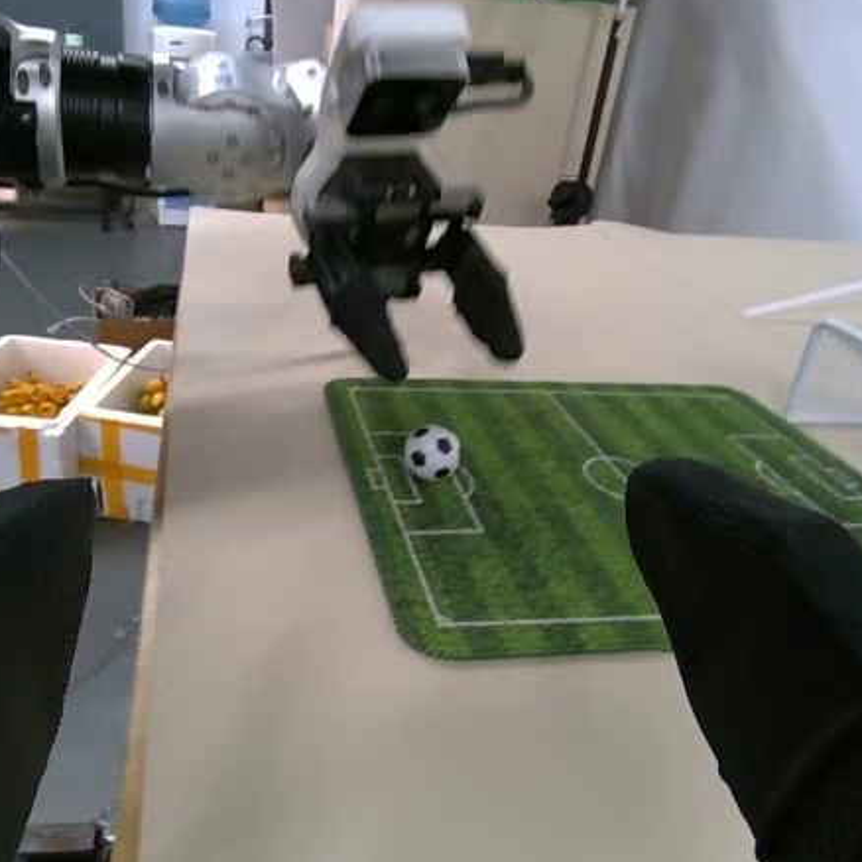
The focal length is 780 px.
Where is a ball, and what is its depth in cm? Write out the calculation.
Location: (431, 449)
Endpoints: (404, 453), (459, 453)
Size in the image = 459 - 404 = 55 px
Actual size: about 2.2 cm
Depth = focal length * actual size / size in the image = 780 * 2.2 / 55 = 31.2 cm
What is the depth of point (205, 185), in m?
0.38
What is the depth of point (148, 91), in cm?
35.2
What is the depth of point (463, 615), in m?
0.24
